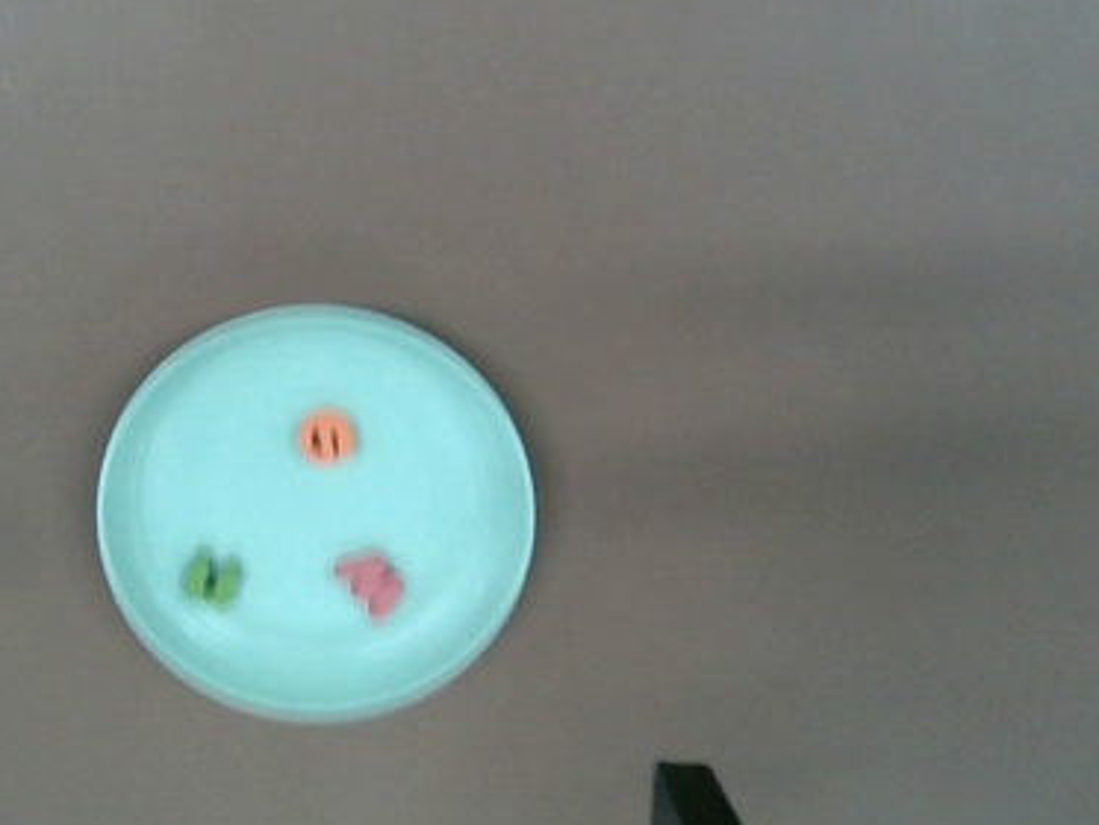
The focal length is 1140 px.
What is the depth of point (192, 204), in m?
0.504
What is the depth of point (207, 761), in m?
0.579
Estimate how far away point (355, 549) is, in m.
0.543
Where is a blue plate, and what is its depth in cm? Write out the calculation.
Pixel: (313, 478)
Edges: (98, 514), (531, 514)
Span in the image = 531 - 98 = 433 px
Real span ≈ 19.7 cm
Distance = focal length · real span / span in the image = 1140 · 19.7 / 433 = 51.9 cm
